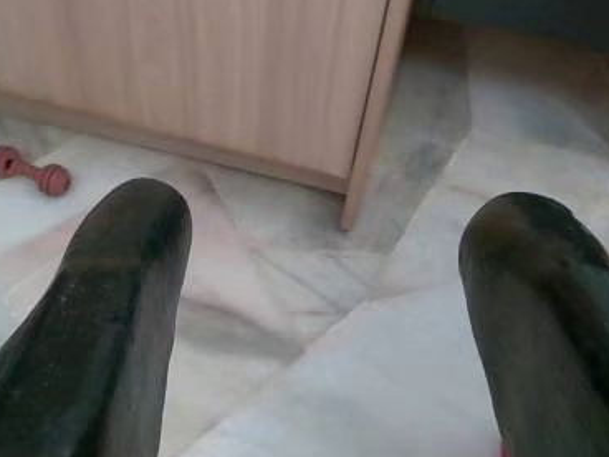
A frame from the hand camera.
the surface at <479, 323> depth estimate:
0.102 metres
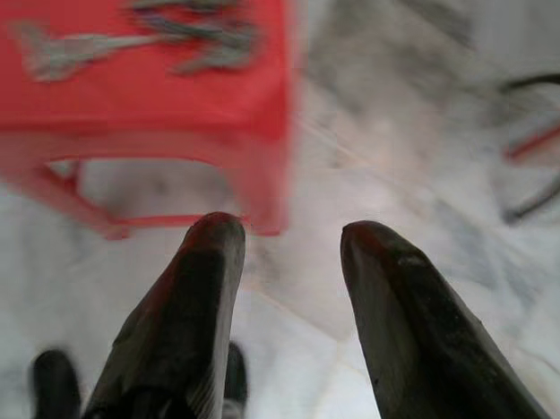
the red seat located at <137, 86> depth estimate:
0.225 metres
